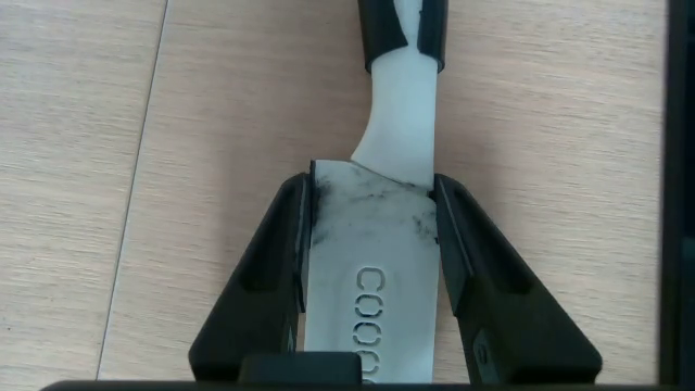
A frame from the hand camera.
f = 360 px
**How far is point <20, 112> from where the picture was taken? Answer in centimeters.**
15.2 centimeters

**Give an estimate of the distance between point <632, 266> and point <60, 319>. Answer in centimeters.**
23.7 centimeters

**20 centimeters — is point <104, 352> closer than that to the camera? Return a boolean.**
true

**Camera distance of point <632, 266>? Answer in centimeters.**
14.5 centimeters

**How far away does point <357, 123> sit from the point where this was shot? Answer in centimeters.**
15.2 centimeters

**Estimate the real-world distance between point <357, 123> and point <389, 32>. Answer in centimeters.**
3.8 centimeters

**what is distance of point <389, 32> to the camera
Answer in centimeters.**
13.0 centimeters

